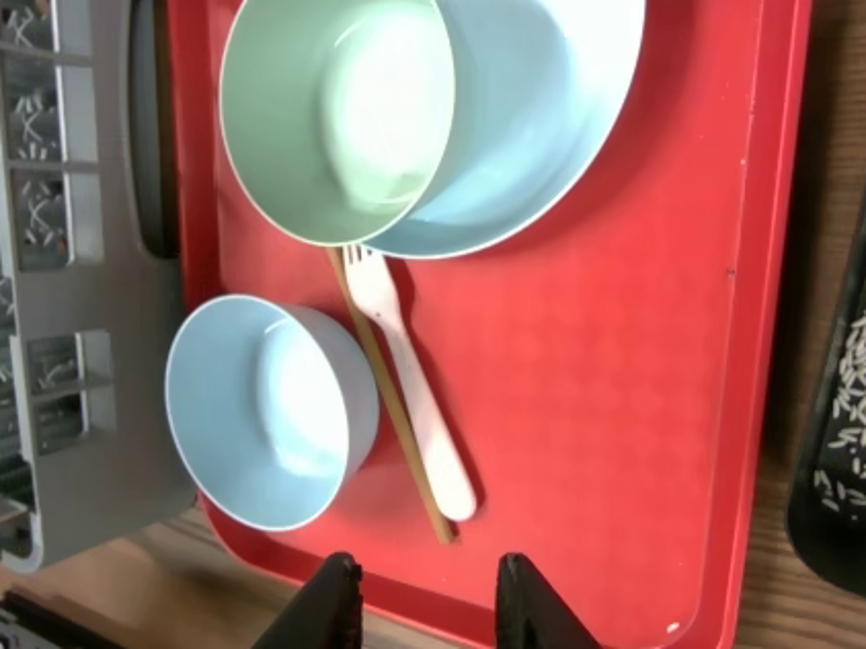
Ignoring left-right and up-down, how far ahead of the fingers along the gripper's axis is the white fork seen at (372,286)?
23.4 cm
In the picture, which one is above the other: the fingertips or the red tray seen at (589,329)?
the red tray seen at (589,329)
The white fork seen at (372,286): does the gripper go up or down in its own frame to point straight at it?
down
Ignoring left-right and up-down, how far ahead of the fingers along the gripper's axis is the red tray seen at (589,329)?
19.1 cm
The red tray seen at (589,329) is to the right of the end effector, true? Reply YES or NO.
YES
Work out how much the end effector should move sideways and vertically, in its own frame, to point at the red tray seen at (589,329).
right: 6.9 cm; down: 4.4 cm
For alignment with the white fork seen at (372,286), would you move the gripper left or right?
left
